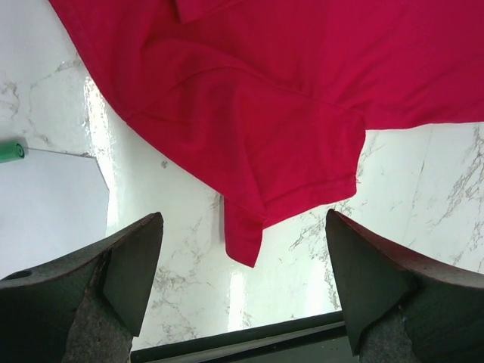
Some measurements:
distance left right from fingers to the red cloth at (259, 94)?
1.2 centimeters to the right
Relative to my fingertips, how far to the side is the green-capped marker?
14.2 centimeters to the left
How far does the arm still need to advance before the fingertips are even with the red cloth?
11.3 centimeters
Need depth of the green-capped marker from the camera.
18.1 centimeters
